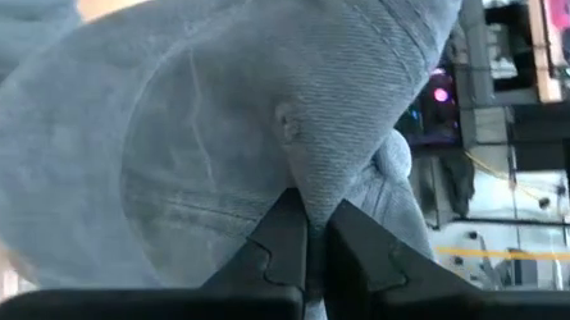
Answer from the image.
The depth of point (x=236, y=199) is 10.4 cm.
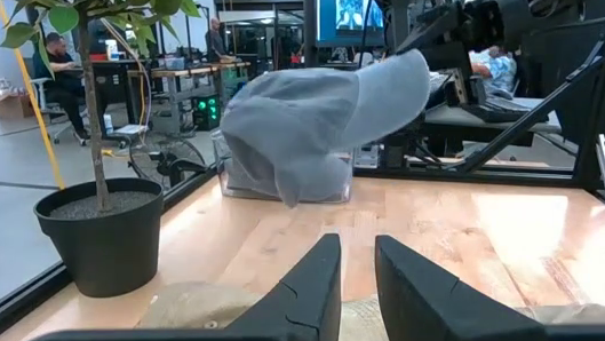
The depth of point (x=383, y=279) is 9.2 cm.
